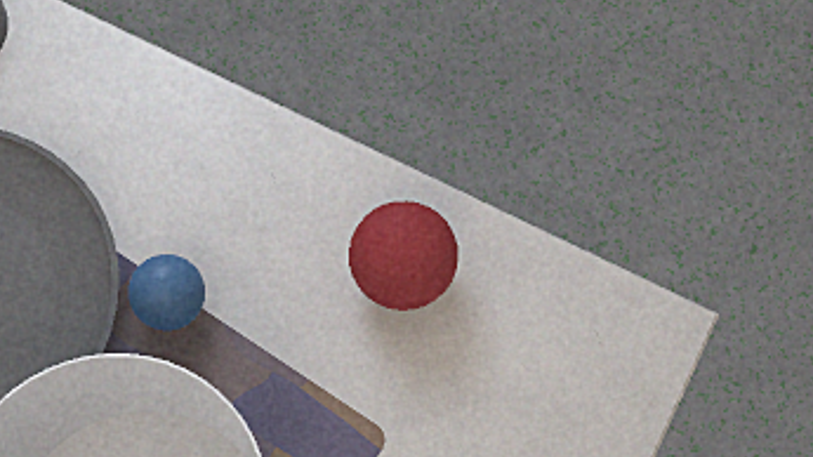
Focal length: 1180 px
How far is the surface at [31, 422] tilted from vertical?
1°
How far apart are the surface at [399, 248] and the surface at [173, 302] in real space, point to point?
11.7 cm
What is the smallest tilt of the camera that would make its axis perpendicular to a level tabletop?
24°
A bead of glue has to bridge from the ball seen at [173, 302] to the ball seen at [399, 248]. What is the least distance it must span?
7.6 cm
